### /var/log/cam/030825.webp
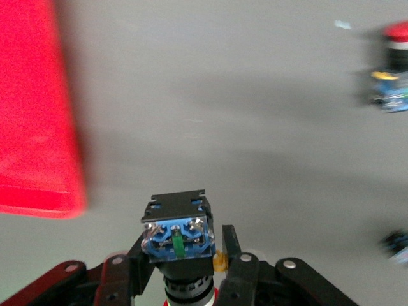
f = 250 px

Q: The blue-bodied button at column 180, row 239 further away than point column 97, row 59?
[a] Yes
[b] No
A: b
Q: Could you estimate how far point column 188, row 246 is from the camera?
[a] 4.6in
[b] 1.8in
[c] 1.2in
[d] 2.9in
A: a
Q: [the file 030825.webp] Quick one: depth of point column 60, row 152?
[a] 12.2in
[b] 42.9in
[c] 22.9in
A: a
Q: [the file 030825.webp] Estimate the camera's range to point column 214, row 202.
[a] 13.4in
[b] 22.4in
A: a
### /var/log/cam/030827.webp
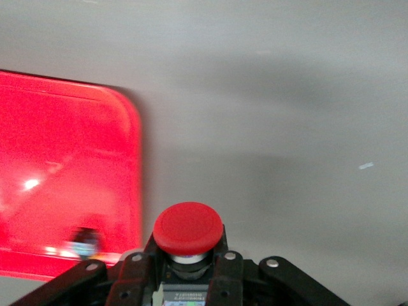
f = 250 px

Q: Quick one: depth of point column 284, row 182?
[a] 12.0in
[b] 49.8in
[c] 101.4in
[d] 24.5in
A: a
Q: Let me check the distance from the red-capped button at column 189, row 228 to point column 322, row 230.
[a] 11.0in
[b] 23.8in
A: a
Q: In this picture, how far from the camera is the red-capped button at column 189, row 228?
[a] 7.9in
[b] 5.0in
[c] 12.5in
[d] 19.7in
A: b
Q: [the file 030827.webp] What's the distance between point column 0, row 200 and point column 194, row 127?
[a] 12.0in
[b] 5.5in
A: a
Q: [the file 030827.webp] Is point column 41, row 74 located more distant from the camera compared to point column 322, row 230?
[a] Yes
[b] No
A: b
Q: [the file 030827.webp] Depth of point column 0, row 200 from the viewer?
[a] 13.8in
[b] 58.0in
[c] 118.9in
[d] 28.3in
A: a
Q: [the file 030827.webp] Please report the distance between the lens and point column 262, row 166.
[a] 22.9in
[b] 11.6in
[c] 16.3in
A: b
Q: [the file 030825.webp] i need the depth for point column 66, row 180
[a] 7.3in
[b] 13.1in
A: b
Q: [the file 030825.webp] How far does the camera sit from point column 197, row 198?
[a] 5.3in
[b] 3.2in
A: a
